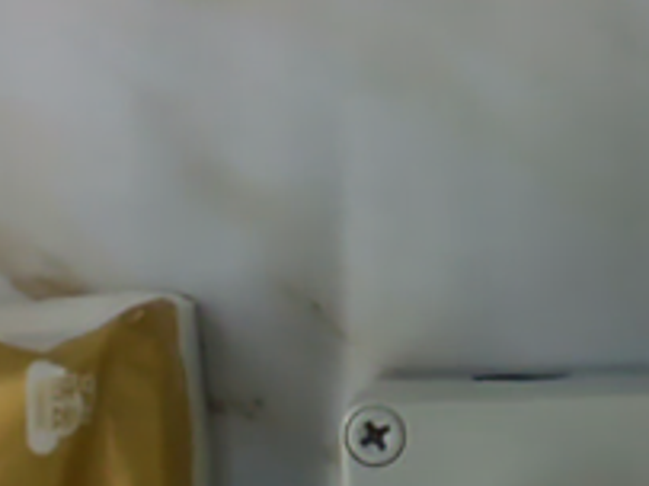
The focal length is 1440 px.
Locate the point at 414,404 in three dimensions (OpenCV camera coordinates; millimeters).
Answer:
(17, 31, 278)

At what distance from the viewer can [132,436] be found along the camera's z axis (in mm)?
314

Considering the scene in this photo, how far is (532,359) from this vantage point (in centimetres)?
35.7

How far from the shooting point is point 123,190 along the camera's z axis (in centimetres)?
36.7

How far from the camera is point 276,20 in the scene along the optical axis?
1.195 feet

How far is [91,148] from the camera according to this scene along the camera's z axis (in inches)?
14.47

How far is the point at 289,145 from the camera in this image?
36.3cm

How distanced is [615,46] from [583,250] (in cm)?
5.2

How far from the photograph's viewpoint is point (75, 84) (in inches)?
14.50

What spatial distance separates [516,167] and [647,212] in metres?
0.034

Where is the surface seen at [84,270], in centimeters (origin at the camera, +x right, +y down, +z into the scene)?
(-6.0, 0.7, 36.7)

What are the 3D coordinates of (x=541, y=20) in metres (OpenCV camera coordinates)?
(0.054, -0.056, 0.358)

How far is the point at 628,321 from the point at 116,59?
0.473 ft

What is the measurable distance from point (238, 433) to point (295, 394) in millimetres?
17

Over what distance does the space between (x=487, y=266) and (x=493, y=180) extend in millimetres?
22

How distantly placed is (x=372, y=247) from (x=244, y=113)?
47mm

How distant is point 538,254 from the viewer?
0.357m

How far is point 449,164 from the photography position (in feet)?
1.179
